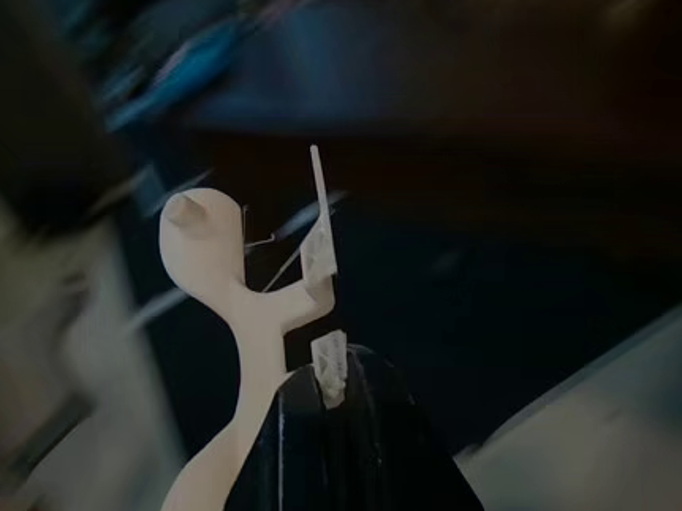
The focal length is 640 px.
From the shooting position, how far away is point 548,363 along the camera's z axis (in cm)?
92.5

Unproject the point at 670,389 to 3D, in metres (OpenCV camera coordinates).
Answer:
(0.432, 0.179, 0.884)

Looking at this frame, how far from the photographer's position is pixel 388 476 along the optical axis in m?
0.073

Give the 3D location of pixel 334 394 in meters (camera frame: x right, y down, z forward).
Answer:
(-0.001, 0.020, 0.094)

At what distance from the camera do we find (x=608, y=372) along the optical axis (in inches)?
35.82

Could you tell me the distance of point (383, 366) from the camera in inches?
3.79

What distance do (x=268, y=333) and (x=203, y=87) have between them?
105.8 centimetres

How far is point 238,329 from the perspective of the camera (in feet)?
0.439

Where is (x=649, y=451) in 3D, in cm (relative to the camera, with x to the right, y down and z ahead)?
(39.8, 25.6, 86.2)

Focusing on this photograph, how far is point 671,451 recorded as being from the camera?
0.859m

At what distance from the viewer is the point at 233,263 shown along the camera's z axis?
14.6cm

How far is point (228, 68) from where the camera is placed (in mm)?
1011

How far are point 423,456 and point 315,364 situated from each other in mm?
31

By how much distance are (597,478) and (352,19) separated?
67.9 centimetres

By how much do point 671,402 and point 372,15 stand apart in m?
0.638

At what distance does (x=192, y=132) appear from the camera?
0.847 metres
